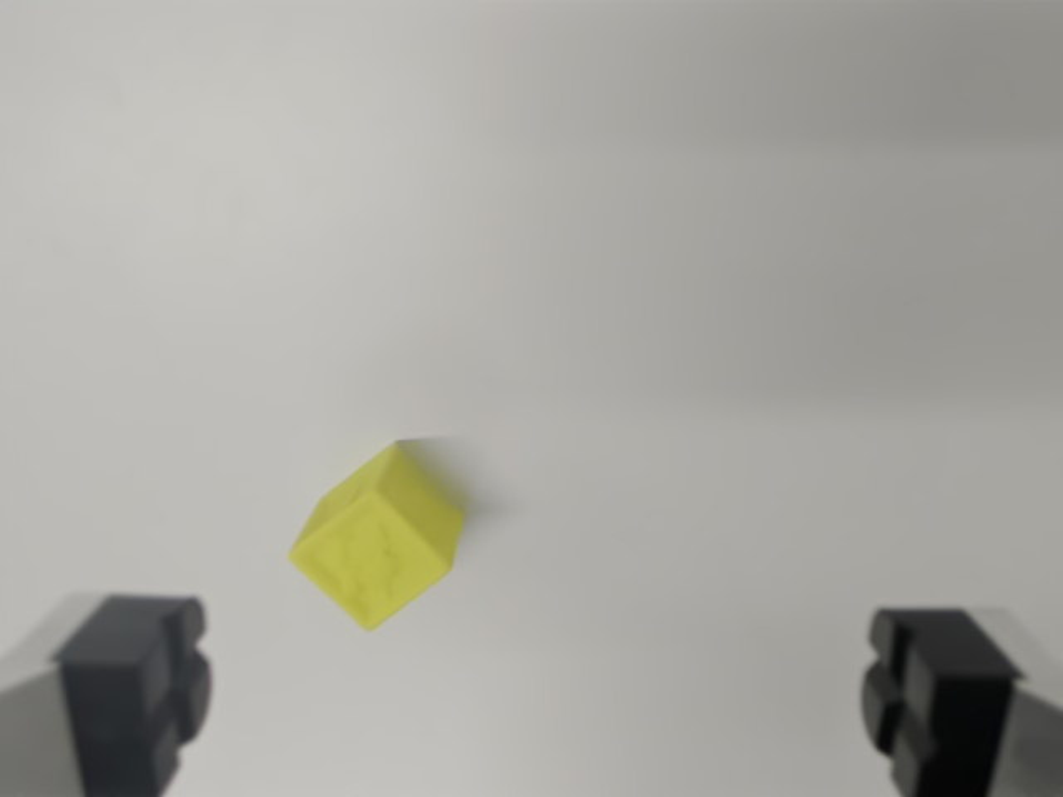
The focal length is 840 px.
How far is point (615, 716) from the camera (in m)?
0.49
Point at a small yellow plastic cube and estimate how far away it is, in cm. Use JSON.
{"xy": [381, 537], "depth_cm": 38.3}
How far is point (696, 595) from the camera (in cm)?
45.4
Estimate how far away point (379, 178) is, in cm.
37.4
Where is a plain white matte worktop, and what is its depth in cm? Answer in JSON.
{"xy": [698, 249], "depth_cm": 38.4}
